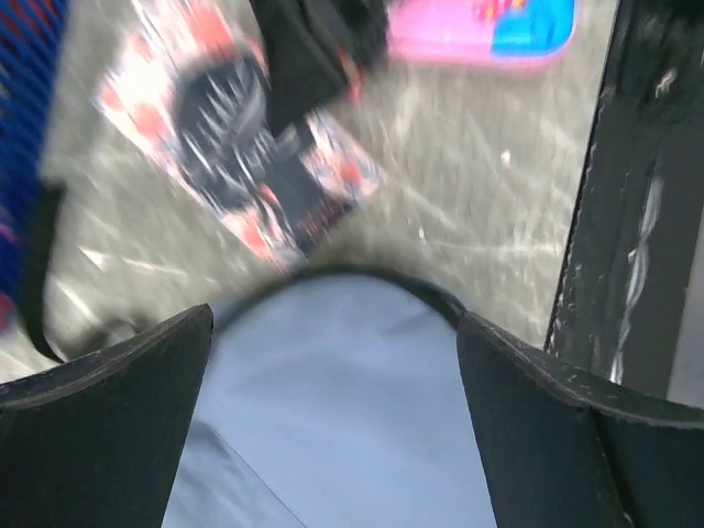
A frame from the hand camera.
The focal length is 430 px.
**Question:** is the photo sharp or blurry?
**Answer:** fairly blurry, especially on the left

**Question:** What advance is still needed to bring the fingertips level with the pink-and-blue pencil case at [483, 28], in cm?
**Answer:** 30.7 centimetres from the fingertips.

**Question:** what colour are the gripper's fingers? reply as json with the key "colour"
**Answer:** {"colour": "dark grey"}

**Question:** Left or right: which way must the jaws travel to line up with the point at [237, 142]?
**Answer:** Left!

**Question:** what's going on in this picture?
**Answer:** two dark gripper fingers reach over a scuffed grey surface with a grey-blue fabric item with black trim, a floral-patterned flat item with a dark design, a pink and blue object and something blue and ribbed at the left.

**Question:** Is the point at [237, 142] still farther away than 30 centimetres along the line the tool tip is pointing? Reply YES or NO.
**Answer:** NO

